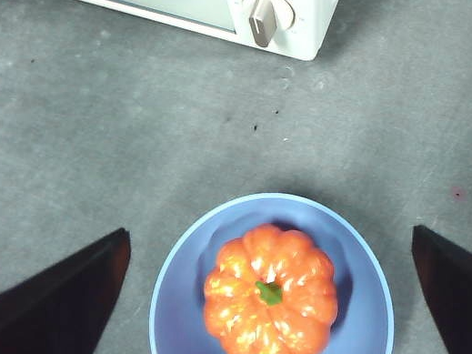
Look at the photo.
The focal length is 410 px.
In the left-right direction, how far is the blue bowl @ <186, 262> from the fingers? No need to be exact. 5 cm to the left
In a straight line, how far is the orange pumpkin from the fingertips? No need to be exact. approximately 11 cm
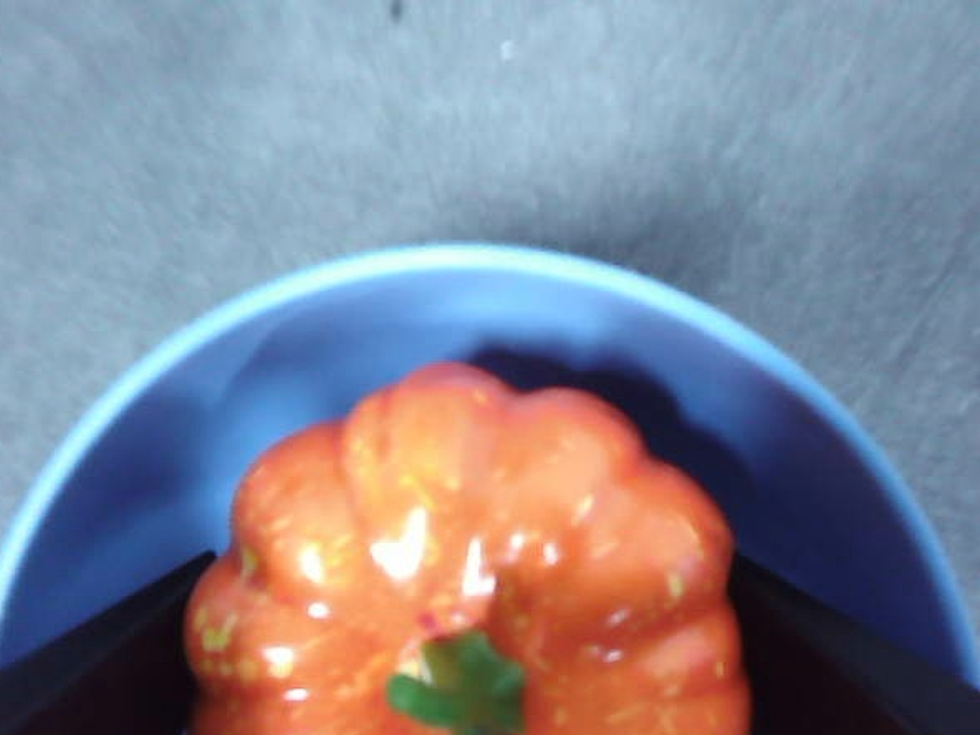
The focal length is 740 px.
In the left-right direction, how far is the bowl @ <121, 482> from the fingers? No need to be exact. 5 cm to the left
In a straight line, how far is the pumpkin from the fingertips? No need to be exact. approximately 3 cm
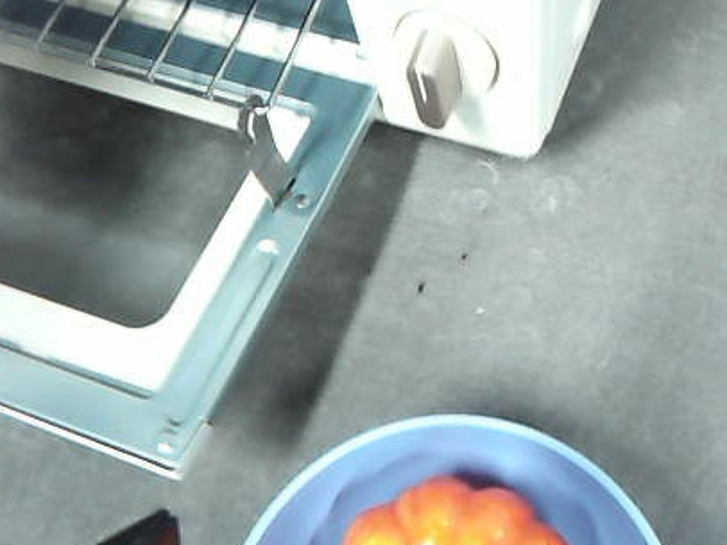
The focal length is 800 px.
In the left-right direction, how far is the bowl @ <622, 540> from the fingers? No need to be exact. 5 cm to the right
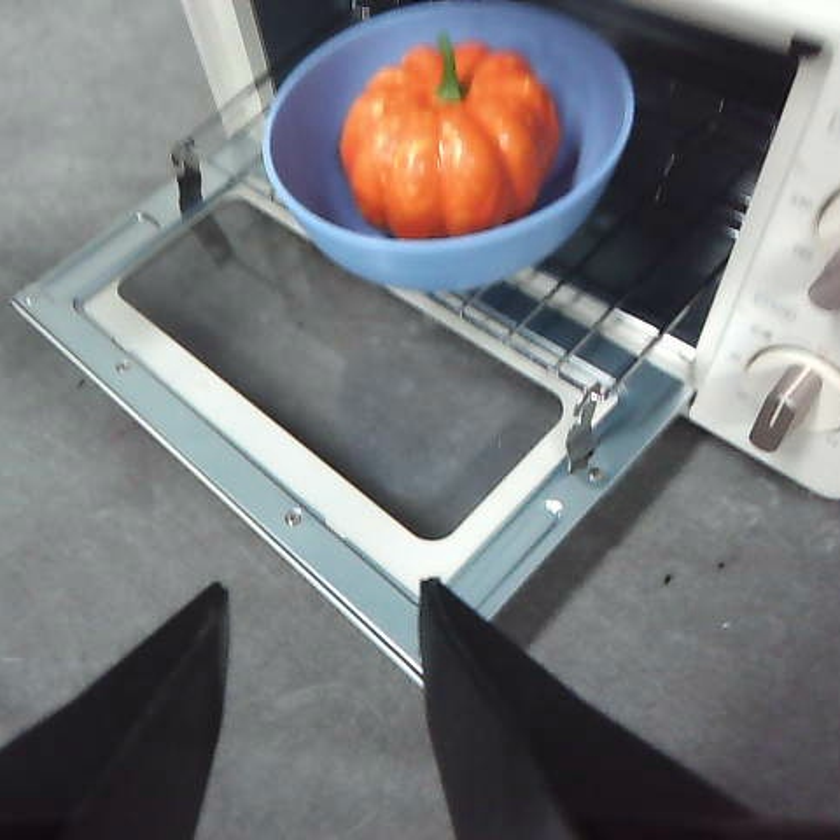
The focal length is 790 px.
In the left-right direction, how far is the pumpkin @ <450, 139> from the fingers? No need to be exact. 5 cm to the right
